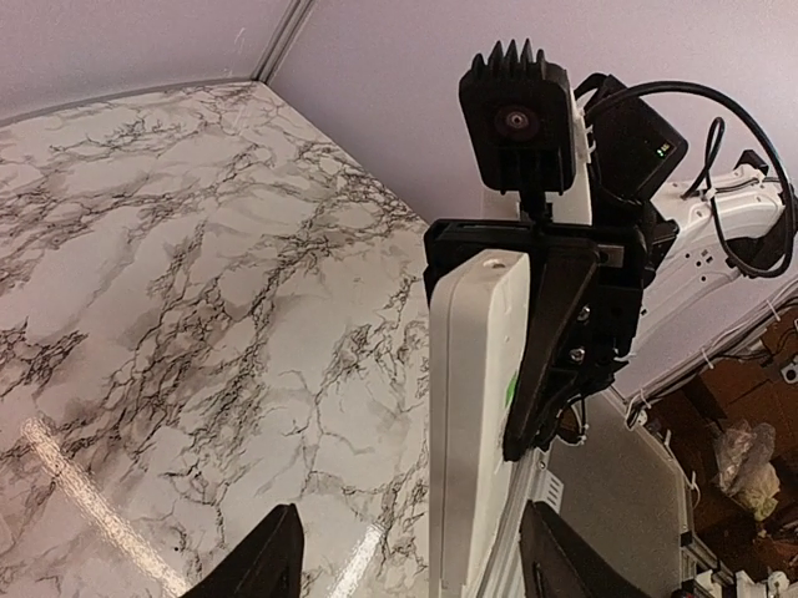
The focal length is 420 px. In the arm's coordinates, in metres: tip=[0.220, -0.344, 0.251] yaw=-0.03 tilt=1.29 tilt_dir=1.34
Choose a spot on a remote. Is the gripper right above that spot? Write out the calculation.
Remote: pixel (473, 412)
Where the gripper would land: (217, 588)
Offset right in the image: about 0.005 m
Offset up in the image: about 0.025 m
Image right, in the arm's axes = (cos(yaw), sin(yaw)) = (cos(-0.03), sin(-0.03)) = (1.000, -0.030)
Image up, in the arm's axes = (-sin(yaw), cos(yaw)) = (0.030, 1.000)
Move = offset right * image right + offset up * image up = 0.005 * (1.000, -0.030) + 0.025 * (0.030, 1.000) = (0.006, 0.025) m
New position = tip + move = (0.220, -0.344) + (0.006, 0.025) = (0.226, -0.319) m
Length of the move = sqrt(0.006^2 + 0.025^2) = 0.026 m
Lined up (within 0.02 m)? 0.026 >= 0.02, so no
